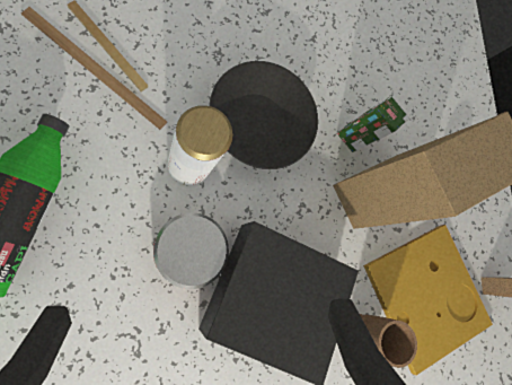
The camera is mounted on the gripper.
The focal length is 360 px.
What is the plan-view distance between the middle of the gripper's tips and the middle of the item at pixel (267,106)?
22.8 centimeters
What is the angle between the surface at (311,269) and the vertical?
90 deg
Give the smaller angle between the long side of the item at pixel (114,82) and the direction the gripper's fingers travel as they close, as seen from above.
39 deg
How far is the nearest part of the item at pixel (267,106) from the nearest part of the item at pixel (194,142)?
1.2 centimeters
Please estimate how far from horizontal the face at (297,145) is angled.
50 deg
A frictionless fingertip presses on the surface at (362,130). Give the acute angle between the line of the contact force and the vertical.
90 deg
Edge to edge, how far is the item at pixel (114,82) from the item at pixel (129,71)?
0.8 centimeters
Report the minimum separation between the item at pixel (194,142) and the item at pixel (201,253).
3.7 centimeters
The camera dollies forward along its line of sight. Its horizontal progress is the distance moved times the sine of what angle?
20 deg
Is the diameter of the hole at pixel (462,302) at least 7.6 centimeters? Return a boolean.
false
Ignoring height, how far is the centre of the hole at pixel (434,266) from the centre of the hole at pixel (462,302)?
6.3 centimeters
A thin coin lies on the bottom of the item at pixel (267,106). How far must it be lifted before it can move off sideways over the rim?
3.6 centimeters
